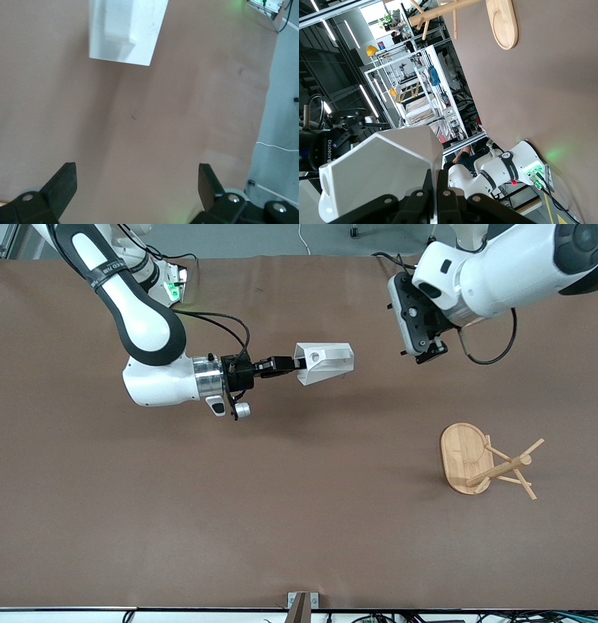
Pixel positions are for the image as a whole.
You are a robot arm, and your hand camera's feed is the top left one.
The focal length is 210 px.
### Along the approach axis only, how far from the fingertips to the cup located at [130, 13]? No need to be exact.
11 centimetres.

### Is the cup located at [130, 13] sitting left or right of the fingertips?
Left.

